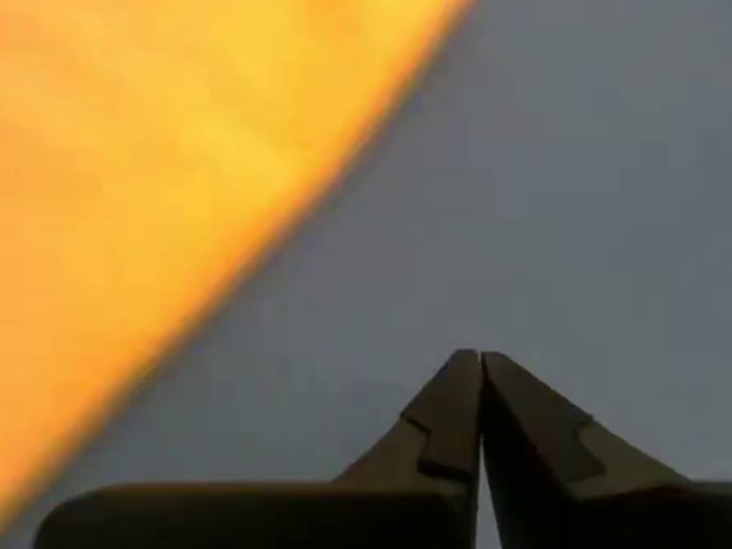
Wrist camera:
Does the camera see point 492,199 from a shorter distance than point 7,256? (Y/N) Answer: N
Please estimate how far point 707,355 lies from point 153,314. Use a full sentence. Answer: The distance of point 707,355 from point 153,314 is about 19.8 centimetres.
Of point 309,252 and point 550,168, which one is farther from the camera? Use a full sentence. Answer: Between point 309,252 and point 550,168, the one that lies farther from the camera is point 550,168.
Let me know the depth of point 707,355. Use a full sentence. Answer: The distance between the lens and point 707,355 is 19.6 centimetres.
quick check: point 153,314 or point 712,382 closer to cam? Use a full sentence. Answer: Out of point 153,314 and point 712,382, closest to the camera is point 153,314.
